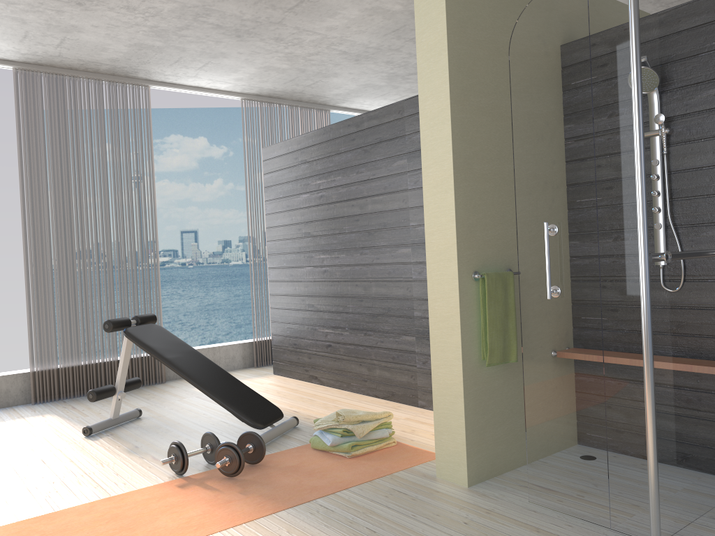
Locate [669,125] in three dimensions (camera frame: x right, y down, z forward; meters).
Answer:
(1.14, -0.52, 2.25)

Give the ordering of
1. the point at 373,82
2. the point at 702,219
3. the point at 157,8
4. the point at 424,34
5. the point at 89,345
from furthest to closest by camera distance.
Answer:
the point at 373,82, the point at 89,345, the point at 157,8, the point at 424,34, the point at 702,219

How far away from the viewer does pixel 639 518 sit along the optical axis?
219cm

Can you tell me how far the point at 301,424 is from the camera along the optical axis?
402cm

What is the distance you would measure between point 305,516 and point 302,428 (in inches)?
53.1

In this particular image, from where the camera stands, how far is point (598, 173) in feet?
7.39

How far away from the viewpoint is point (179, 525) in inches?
99.8

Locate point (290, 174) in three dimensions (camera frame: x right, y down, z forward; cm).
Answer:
(-59, -82, 547)

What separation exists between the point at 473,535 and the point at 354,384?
2.61 meters

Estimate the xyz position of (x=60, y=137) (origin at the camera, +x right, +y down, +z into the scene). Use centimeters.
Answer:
(-251, -110, 522)

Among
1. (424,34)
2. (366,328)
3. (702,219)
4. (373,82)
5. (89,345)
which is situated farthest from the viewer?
(373,82)

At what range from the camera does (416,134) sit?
13.8 feet

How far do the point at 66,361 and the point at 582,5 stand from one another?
470cm

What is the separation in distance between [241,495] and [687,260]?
2.13 meters

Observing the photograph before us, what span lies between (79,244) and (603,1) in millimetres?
4558

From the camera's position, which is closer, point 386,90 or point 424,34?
point 424,34

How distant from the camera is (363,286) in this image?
4.74m

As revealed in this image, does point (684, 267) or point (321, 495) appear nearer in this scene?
point (684, 267)

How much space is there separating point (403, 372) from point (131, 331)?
1863 millimetres

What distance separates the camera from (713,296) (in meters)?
2.45

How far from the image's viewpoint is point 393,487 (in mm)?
2847

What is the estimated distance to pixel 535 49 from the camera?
244cm

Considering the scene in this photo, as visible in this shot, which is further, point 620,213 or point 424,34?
point 424,34
